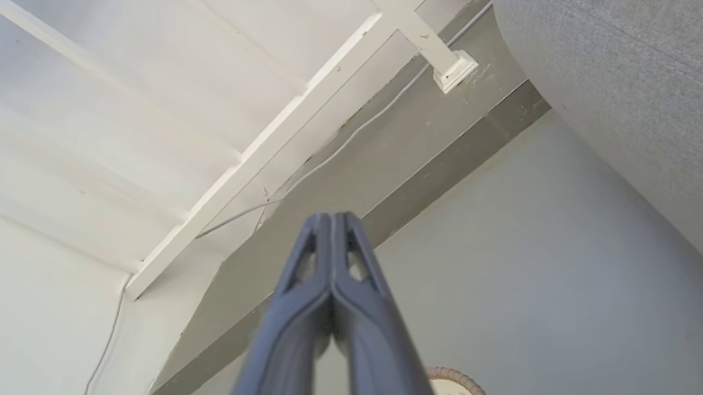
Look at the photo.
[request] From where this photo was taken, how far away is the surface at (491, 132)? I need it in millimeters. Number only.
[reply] 713
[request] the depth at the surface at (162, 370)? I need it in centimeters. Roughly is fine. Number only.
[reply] 107
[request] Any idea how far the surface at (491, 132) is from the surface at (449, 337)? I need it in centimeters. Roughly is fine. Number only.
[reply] 32
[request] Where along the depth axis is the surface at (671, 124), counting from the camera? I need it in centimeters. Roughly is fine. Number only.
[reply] 25
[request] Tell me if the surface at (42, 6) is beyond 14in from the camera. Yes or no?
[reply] yes
